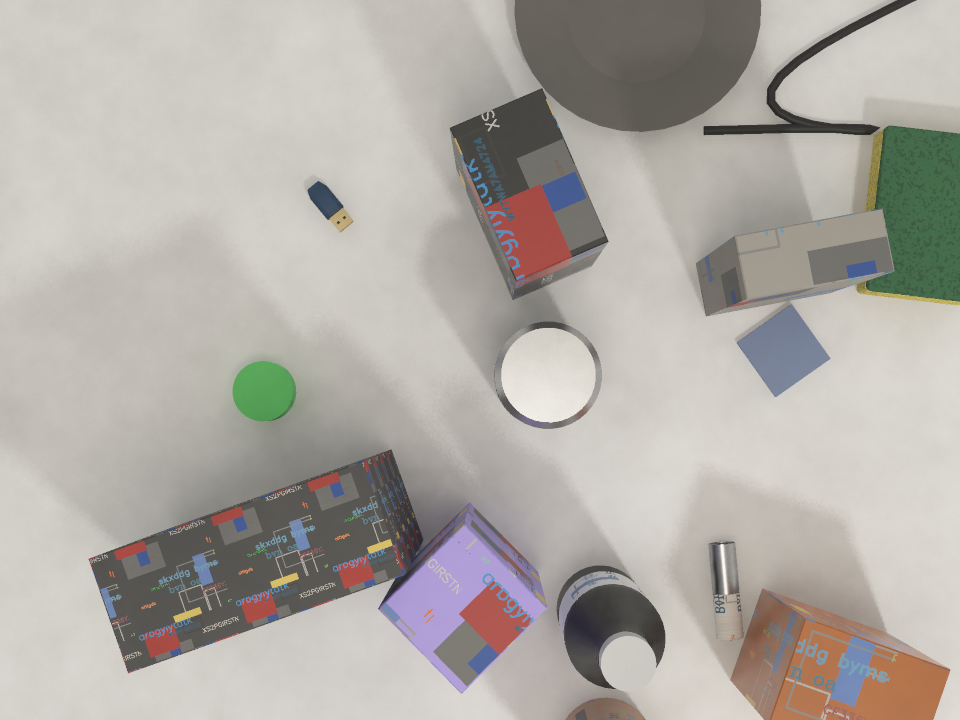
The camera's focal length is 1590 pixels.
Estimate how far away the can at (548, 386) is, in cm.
97.5
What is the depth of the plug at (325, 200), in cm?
108.9
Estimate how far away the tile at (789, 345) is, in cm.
108.4
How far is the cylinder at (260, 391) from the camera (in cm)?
107.7
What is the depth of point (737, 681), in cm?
106.0
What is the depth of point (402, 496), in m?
1.04
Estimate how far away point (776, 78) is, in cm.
109.2
